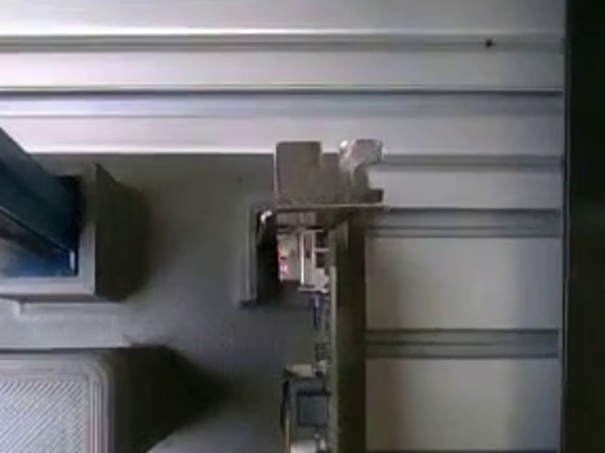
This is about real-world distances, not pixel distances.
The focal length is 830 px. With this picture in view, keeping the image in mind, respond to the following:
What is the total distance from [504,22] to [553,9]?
0.017 metres

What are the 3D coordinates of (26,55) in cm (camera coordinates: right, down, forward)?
(-9.2, -5.6, 27.9)

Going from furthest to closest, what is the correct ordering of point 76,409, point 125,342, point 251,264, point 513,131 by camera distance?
point 513,131 → point 125,342 → point 251,264 → point 76,409

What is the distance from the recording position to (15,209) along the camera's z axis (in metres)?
0.186

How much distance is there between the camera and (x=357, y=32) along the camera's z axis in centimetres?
28.4

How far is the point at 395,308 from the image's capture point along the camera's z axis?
0.894 ft

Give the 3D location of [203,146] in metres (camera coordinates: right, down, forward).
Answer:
(-0.033, -0.026, 0.276)

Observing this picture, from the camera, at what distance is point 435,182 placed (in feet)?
0.913

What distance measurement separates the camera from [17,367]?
122 mm

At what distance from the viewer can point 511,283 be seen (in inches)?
10.82

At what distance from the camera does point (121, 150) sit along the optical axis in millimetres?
275

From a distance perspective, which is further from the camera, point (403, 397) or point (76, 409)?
point (403, 397)

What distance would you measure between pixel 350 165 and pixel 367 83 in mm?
138

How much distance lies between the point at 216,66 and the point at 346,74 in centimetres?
4.3

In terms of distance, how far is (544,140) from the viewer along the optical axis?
28.1cm

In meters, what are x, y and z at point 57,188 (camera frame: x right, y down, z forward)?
(-0.065, -0.010, 0.220)

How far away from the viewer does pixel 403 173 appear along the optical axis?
278 millimetres

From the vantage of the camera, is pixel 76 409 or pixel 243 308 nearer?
pixel 76 409

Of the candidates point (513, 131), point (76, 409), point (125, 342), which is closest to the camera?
point (76, 409)

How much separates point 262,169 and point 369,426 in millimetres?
91

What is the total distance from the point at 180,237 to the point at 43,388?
0.485 ft

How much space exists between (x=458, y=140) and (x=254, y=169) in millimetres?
68

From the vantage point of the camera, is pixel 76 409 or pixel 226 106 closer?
pixel 76 409
